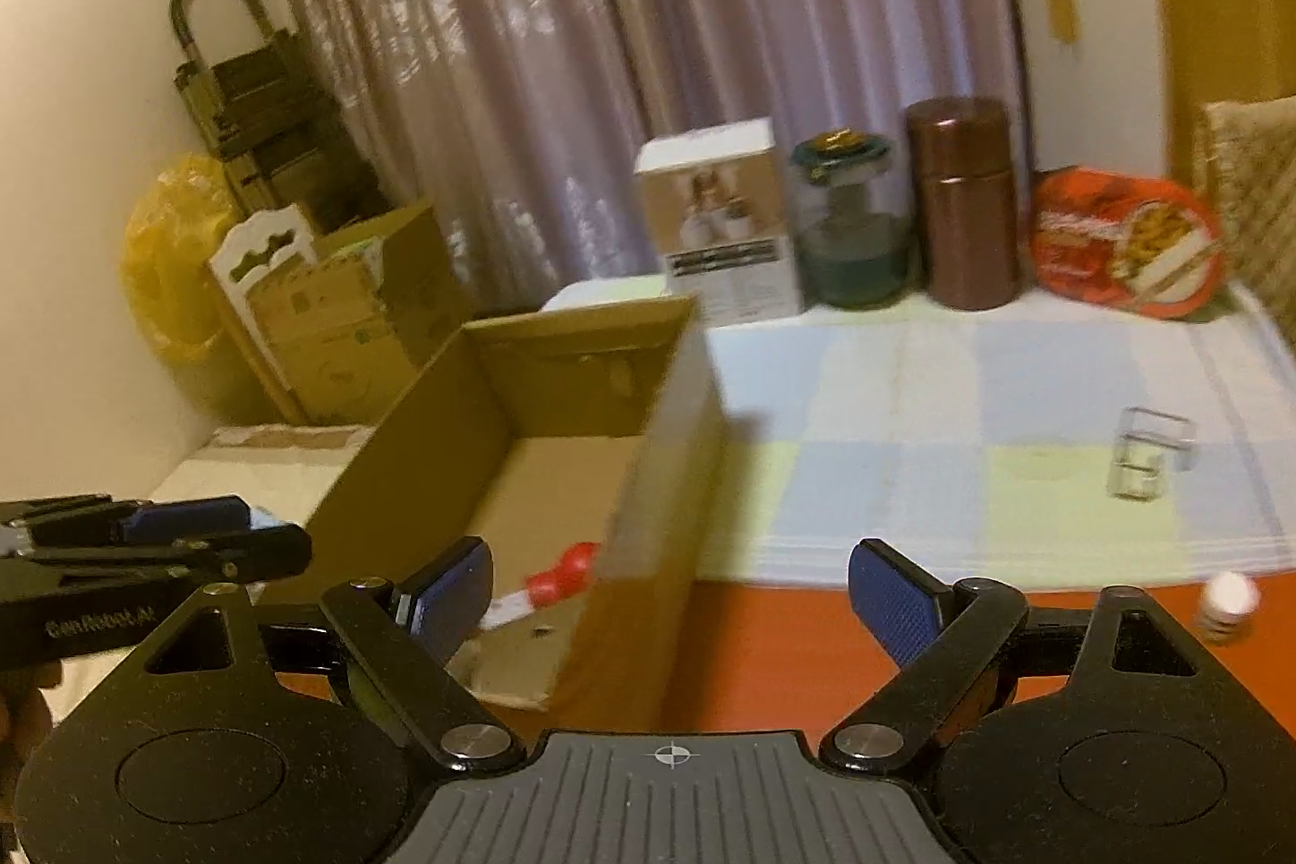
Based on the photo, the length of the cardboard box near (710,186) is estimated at 20.1 cm.
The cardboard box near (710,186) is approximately 13.4 cm in width.
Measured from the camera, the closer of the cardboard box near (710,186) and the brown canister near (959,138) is the brown canister.
